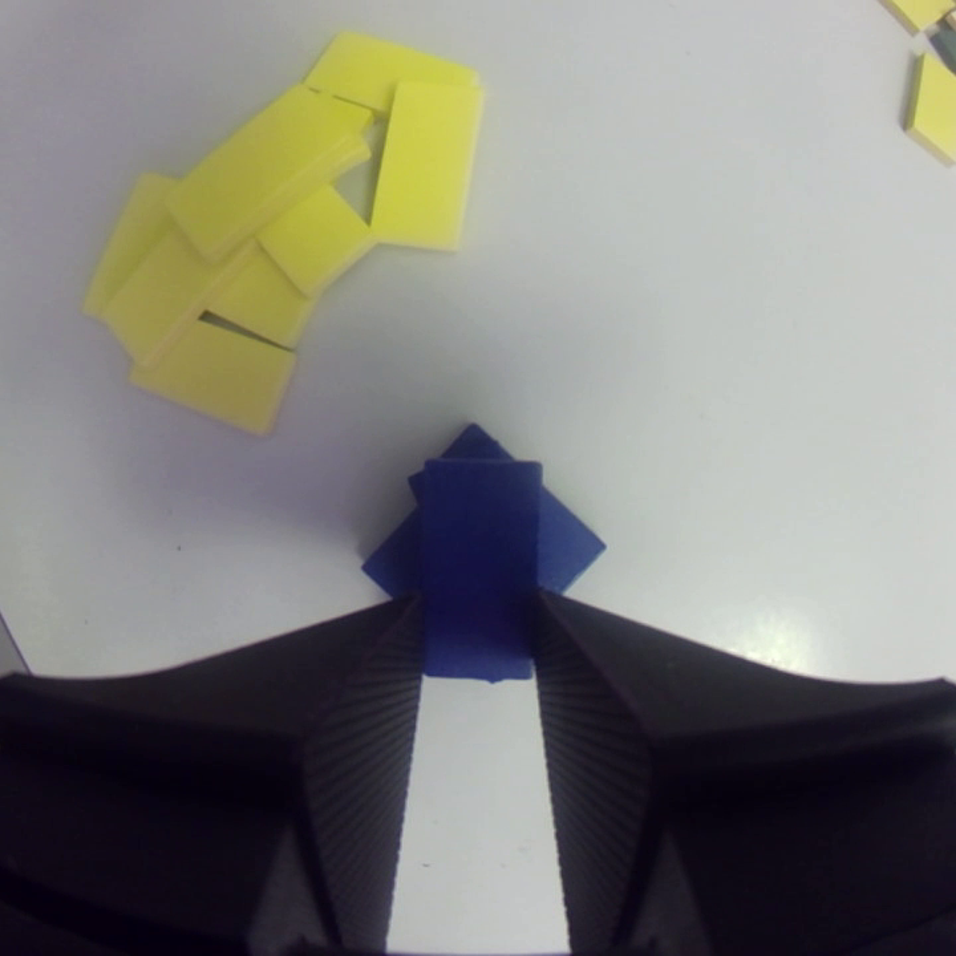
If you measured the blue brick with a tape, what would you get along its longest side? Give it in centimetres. 4.9
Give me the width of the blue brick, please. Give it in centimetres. 2.5
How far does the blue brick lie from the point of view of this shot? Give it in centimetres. 13.1
